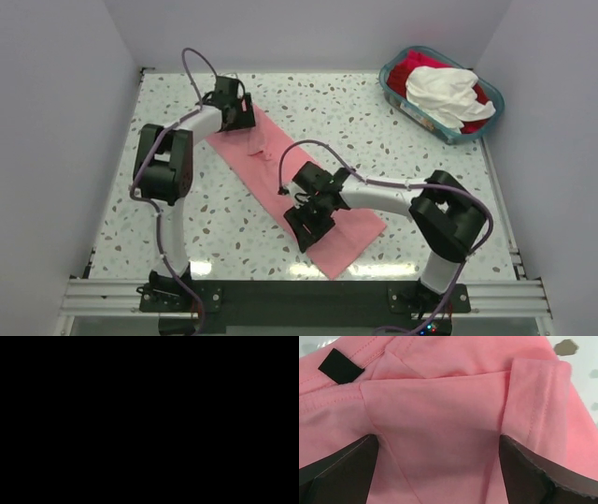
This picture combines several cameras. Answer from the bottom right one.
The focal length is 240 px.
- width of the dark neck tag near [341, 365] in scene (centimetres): 2.0
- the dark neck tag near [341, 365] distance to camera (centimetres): 14.2
